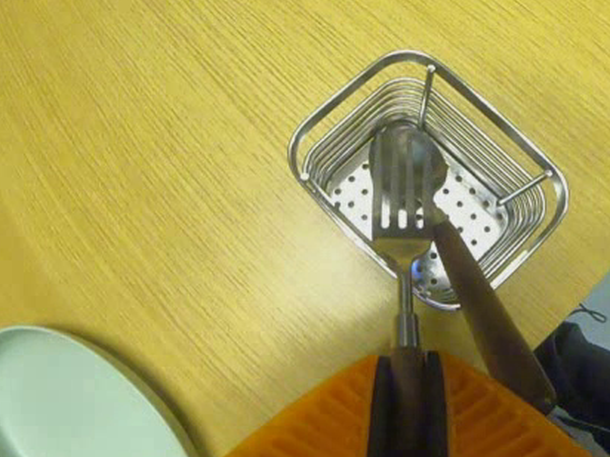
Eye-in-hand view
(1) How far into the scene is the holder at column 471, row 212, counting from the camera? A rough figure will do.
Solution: 25 cm
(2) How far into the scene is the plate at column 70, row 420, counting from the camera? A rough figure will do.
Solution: 28 cm
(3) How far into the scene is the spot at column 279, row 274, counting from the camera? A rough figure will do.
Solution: 28 cm
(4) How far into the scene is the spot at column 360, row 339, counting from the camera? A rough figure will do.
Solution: 26 cm
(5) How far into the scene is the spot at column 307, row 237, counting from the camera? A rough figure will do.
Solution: 28 cm
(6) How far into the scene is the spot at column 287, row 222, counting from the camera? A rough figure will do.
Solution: 28 cm
